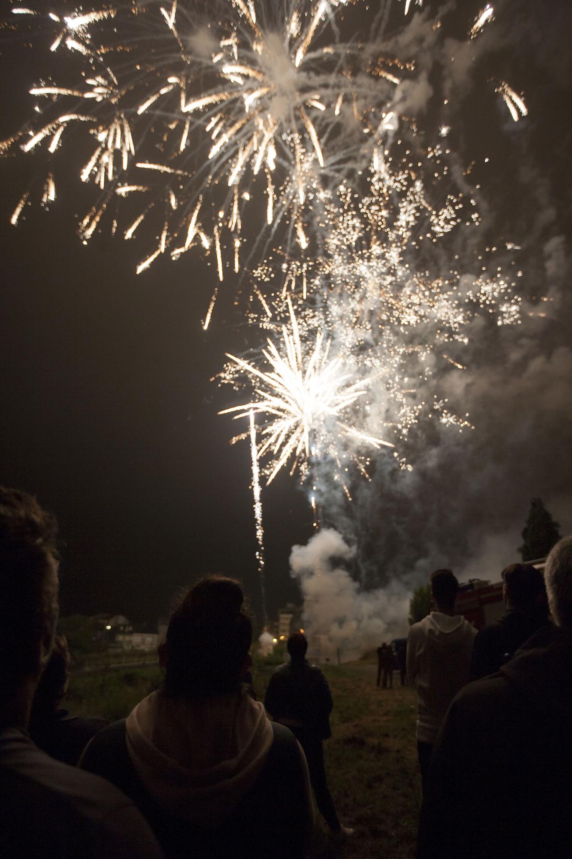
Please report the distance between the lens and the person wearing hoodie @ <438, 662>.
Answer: Around 267 cm.
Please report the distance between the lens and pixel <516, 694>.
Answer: Around 137 cm.
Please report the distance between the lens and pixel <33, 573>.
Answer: Around 109 cm.
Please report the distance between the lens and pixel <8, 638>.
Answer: Around 104 cm.
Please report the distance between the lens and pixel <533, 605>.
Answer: Around 229 cm.
